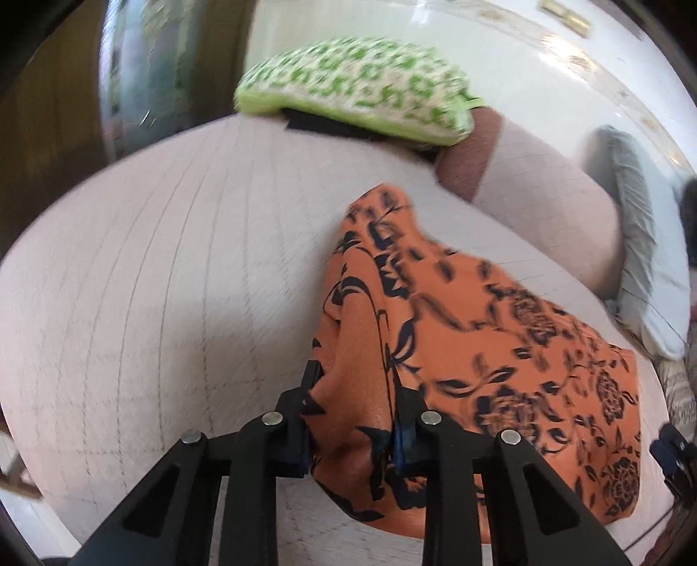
For the green patterned cushion at (357, 86) and the spot at (151, 239), whose distance to the camera is larger? Probably the green patterned cushion at (357, 86).
How much distance separates the camera from the quilted cover at (152, 282) in metres? Roughly 0.178 meters.
What's the range from the camera to the spot at (204, 139) in metres? Close to 0.393 meters.
How far back from the lens is the spot at (369, 296) in metres? Depth: 0.112 meters.
From the camera's viewpoint, is the spot at (226, 152) closer in than the spot at (311, 336)? (yes/no) No.
